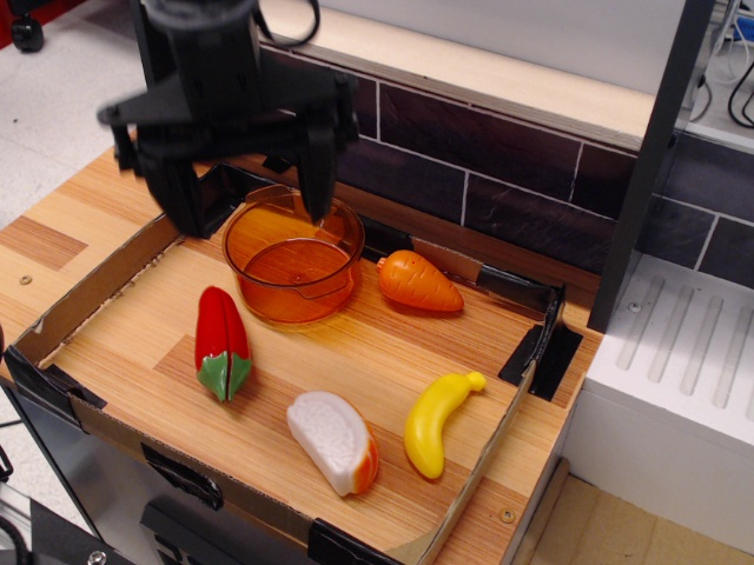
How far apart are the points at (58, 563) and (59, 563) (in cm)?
0.0
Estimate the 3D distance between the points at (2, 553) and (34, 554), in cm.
1.2
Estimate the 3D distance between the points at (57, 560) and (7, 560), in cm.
1.8
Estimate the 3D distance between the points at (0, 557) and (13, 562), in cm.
0.6
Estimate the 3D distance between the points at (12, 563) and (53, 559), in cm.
1.5
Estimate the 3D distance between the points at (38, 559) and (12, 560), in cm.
0.9
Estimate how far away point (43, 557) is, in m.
0.26
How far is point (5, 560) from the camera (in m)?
0.26
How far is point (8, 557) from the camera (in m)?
0.26
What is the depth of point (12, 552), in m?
0.26
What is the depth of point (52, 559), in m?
0.26
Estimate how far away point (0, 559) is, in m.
0.26
